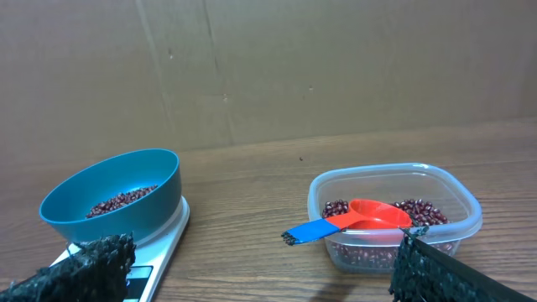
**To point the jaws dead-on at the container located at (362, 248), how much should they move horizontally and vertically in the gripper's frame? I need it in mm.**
Right 91 mm, down 120 mm.

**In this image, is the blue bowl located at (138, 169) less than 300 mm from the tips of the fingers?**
No.

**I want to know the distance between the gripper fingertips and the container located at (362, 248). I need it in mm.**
Approximately 195 mm.

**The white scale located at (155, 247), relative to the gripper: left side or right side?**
Left.

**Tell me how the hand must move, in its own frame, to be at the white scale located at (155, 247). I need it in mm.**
Left 140 mm, down 182 mm, forward 186 mm.

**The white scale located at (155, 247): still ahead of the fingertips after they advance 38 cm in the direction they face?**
No.

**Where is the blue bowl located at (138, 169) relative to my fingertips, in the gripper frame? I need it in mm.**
Left 202 mm, down 133 mm, forward 302 mm.

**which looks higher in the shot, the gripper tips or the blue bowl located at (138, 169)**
The blue bowl located at (138, 169).

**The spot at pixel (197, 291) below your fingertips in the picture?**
Yes.

